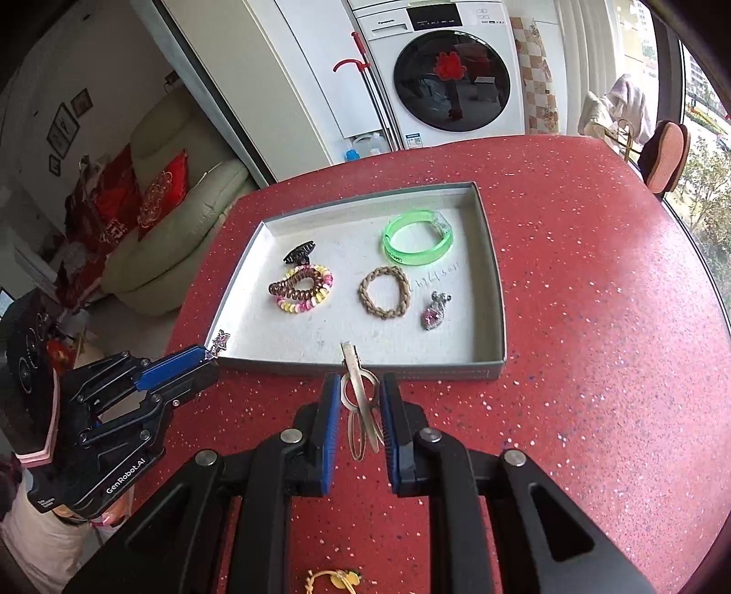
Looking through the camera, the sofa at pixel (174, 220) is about 35.1 inches away.
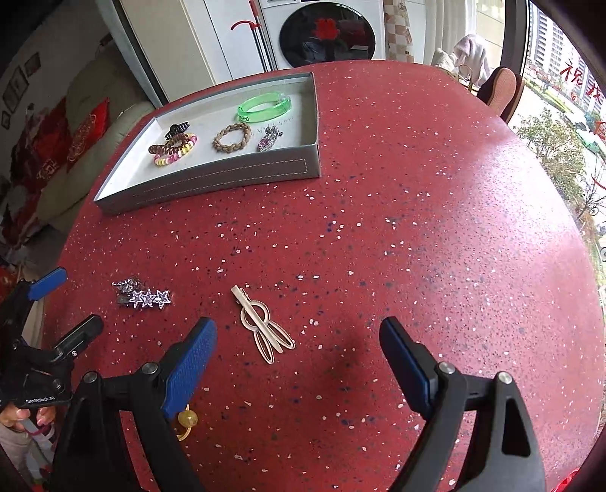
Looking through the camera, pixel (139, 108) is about 30.1 inches away.
